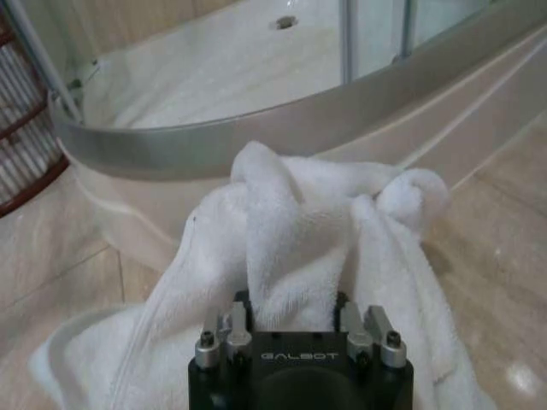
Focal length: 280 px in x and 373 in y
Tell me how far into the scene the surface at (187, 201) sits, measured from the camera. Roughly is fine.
Roughly 37 centimeters

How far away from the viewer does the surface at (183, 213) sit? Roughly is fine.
Roughly 38 centimeters

